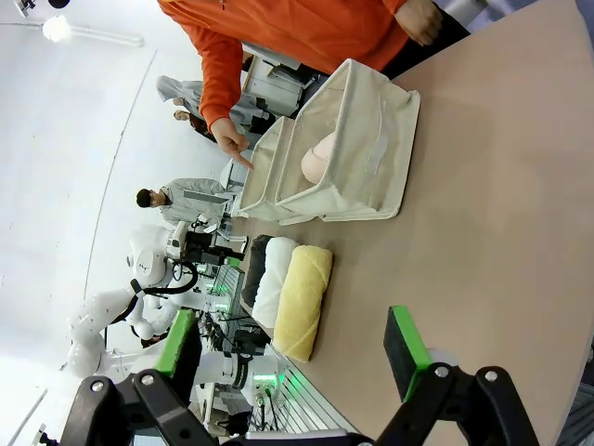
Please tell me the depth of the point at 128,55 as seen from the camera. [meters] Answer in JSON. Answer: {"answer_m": 4.37}
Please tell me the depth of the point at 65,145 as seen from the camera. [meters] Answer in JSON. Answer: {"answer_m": 3.99}
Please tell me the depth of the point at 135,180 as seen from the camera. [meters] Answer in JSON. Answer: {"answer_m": 4.39}
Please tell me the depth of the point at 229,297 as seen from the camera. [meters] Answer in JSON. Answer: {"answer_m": 2.27}
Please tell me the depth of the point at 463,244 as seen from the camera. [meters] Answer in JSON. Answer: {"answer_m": 0.35}
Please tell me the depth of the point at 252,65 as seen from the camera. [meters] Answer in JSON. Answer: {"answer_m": 4.05}
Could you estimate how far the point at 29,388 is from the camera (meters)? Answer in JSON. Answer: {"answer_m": 2.85}
